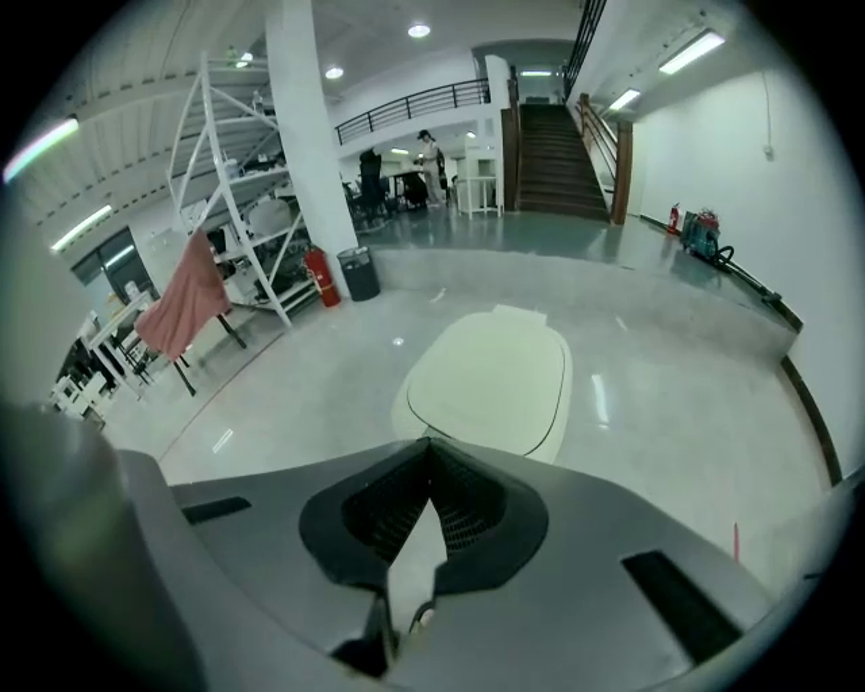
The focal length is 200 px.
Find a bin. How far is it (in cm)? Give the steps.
Pixel: (493, 380)
Edge pixels: (415, 365), (571, 392)
Apparent span = sqrt((571 - 415)^2 + (392 - 365)^2) = 158 px
Real span ≈ 21.4 cm
Distance = focal length * real span / apparent span = 200 * 21.4 / 158 = 27.1 cm
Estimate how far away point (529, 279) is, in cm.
102.3
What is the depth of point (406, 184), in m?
3.775
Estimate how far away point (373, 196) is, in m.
2.579
